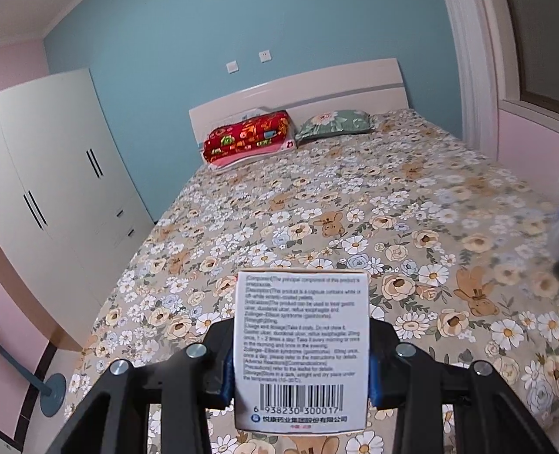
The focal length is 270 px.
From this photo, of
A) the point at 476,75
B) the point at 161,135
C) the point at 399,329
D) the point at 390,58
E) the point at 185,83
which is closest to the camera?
the point at 399,329

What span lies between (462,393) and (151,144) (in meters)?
2.704

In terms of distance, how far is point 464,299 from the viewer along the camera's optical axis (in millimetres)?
477

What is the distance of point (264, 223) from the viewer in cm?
105.3

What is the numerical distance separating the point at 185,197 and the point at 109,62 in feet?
5.851

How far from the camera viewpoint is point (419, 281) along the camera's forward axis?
57.8 centimetres

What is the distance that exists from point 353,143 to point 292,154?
39.7 centimetres

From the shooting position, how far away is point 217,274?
0.858 metres

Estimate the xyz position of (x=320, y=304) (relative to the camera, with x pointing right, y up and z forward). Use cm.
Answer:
(1.3, -2.4, 8.0)

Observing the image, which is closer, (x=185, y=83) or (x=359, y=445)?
(x=359, y=445)

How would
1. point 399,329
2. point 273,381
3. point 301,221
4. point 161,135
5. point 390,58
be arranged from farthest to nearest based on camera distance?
point 161,135 > point 390,58 > point 301,221 > point 399,329 > point 273,381

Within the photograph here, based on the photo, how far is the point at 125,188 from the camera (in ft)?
7.713

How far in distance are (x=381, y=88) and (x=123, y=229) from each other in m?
2.598

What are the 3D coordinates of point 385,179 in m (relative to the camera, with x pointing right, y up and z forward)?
(0.447, 0.206, 1.062)

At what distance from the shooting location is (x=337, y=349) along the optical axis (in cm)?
7.5

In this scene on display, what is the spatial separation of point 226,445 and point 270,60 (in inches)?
90.45

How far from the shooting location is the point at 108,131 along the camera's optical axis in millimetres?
2154

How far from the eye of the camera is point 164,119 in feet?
7.034

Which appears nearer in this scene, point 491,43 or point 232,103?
point 491,43

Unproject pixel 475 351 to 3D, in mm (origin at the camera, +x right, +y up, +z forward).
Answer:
(367, -237, 364)

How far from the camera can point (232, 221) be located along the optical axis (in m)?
1.162

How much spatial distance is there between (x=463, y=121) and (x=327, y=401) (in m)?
2.532

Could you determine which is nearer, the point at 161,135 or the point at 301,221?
the point at 301,221
